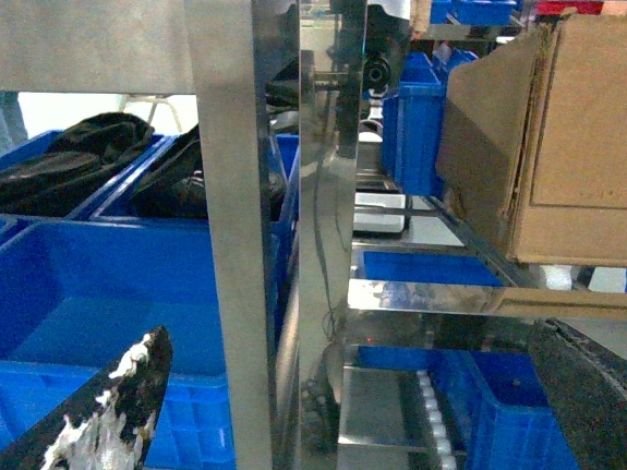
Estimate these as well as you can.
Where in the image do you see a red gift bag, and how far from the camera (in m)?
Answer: I can't spot any red gift bag.
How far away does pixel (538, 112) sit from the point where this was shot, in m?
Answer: I'd estimate 0.347 m.
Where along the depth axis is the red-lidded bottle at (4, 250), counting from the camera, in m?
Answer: I can't answer that: there isn't a red-lidded bottle in the photo.
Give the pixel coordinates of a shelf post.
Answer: (221, 131)
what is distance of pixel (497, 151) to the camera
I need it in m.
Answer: Its depth is about 0.409 m.
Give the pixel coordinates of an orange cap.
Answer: I can't answer that: there isn't an orange cap in the photo.
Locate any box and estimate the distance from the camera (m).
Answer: (580, 153), 0.343 m
